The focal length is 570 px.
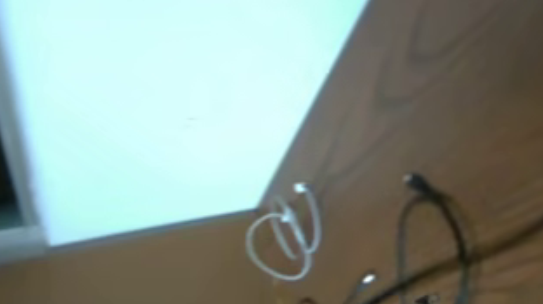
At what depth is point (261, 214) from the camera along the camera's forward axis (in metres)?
1.071

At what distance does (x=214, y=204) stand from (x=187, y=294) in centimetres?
16.1

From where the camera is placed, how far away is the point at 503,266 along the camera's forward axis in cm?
46.7

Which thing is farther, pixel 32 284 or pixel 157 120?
pixel 32 284

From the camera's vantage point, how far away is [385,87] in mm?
613

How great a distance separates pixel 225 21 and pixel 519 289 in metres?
0.393

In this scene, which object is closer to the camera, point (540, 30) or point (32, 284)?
point (540, 30)

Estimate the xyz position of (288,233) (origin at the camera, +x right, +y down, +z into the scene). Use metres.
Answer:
(0.032, 0.138, 0.964)

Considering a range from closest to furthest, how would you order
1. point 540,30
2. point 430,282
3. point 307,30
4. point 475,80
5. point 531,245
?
point 540,30, point 531,245, point 475,80, point 430,282, point 307,30

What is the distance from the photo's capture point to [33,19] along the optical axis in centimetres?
55.5

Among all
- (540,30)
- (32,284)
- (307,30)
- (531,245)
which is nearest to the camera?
(540,30)

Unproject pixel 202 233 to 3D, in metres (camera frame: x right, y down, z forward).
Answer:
(-0.118, 0.149, 1.065)

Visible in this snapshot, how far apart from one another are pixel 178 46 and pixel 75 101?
0.139m

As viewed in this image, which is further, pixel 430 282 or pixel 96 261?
pixel 96 261

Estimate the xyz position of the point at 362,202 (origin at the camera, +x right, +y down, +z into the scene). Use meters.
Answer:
(0.116, 0.063, 0.699)

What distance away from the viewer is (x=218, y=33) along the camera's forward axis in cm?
62.4

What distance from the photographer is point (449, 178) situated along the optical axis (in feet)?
1.726

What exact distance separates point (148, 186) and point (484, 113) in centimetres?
58.2

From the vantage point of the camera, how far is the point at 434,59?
52.5cm

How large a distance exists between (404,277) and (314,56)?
11.28 inches

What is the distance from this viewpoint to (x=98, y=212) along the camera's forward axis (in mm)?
951

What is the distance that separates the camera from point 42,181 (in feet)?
2.692

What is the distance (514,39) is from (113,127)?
498 millimetres
